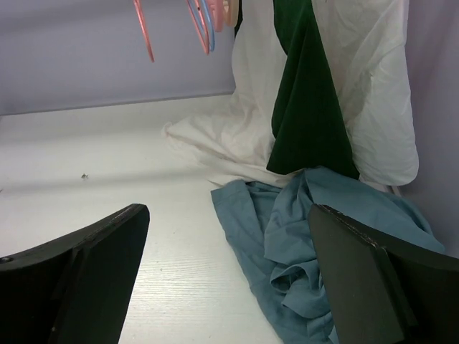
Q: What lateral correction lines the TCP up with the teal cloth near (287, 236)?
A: Right by 89 millimeters
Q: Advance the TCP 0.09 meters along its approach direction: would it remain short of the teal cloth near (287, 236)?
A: Yes
